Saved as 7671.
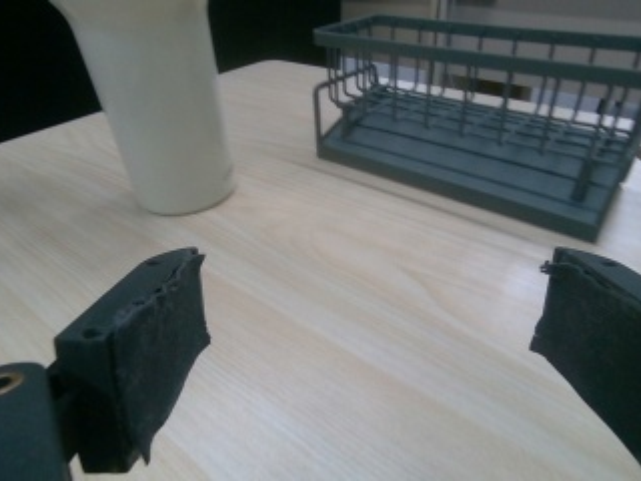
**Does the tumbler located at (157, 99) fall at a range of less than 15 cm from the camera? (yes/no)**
No

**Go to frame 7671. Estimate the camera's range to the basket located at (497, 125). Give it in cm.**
34.0 cm

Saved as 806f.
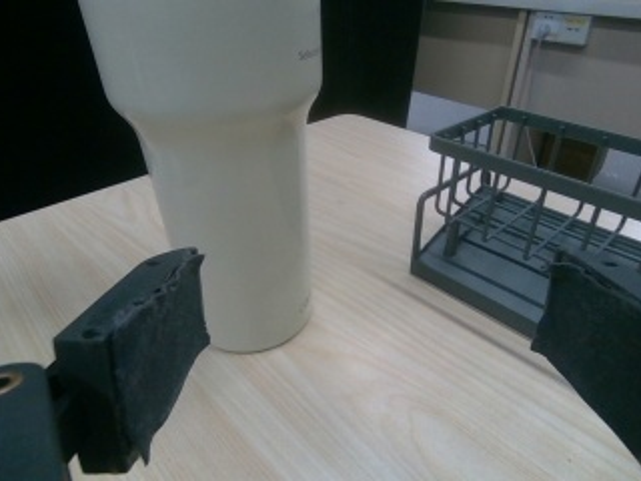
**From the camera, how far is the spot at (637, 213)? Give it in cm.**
19.4 cm

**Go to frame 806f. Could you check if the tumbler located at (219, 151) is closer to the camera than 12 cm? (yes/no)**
No

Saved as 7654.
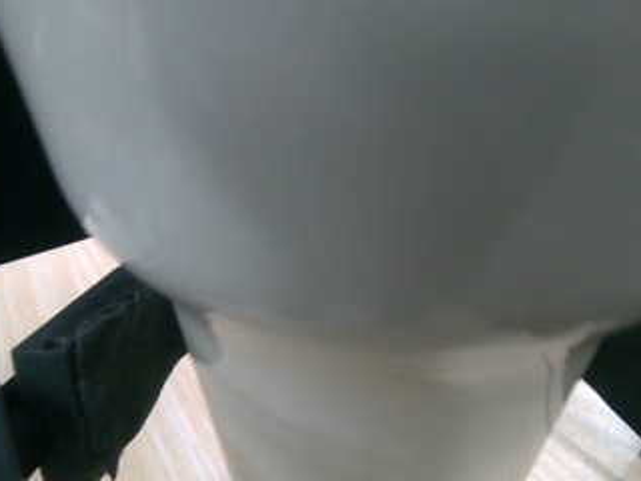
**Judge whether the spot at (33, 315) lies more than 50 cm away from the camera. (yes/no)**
No

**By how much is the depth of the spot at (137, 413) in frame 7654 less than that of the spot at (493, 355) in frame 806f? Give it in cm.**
17.7 cm

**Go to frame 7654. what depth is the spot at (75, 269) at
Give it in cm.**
28.1 cm

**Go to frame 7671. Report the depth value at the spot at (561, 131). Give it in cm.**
32.0 cm

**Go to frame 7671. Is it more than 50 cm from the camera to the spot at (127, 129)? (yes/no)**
No

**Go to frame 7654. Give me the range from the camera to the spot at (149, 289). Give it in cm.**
7.5 cm

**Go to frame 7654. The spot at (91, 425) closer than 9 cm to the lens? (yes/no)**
Yes

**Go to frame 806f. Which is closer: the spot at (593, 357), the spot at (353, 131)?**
The spot at (593, 357)

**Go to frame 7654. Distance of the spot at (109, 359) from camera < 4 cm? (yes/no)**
No

